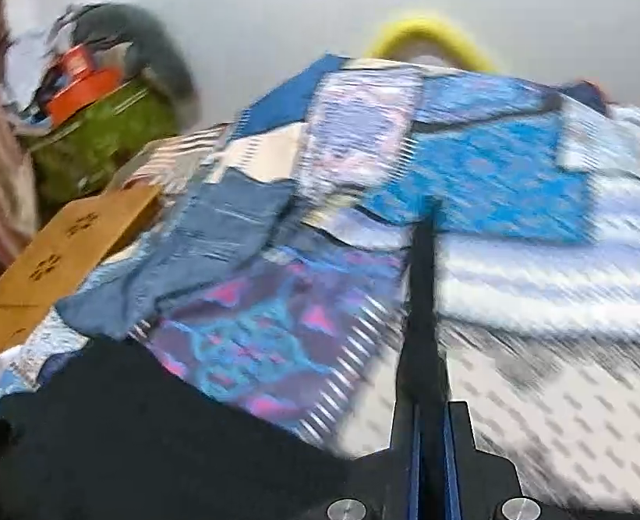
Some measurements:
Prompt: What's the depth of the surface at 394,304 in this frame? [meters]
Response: The depth is 0.38 meters.

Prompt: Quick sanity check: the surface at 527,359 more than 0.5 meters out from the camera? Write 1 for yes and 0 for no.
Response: 0

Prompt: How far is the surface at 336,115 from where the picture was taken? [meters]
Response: Somewhere near 0.74 meters.

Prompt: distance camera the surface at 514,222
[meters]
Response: Approximately 0.44 meters.

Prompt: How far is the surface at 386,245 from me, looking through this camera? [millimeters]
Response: It's about 447 millimeters away.

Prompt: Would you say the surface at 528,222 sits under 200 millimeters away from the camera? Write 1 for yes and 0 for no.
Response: 0

